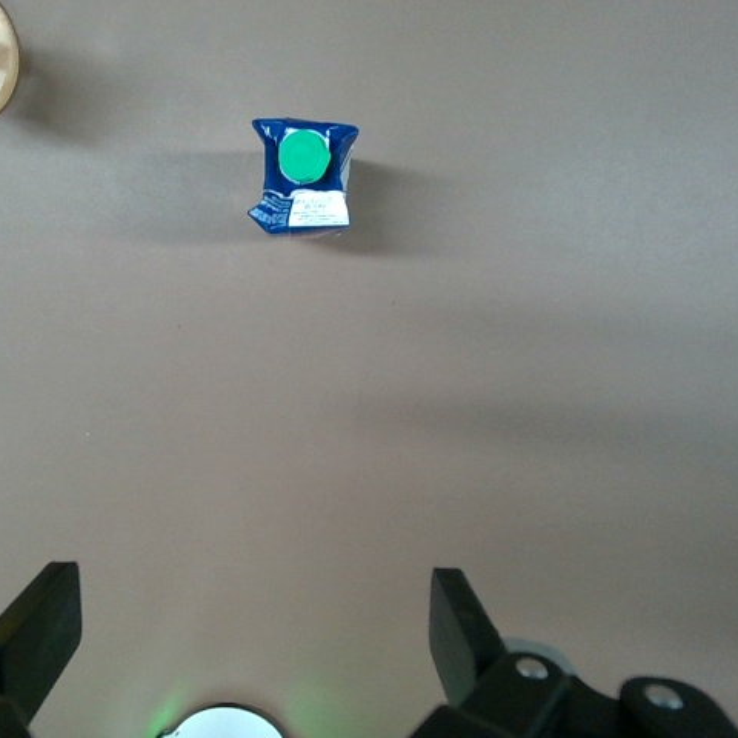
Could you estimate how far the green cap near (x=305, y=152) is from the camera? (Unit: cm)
Roughly 37.0cm
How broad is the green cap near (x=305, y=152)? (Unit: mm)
Roughly 32mm
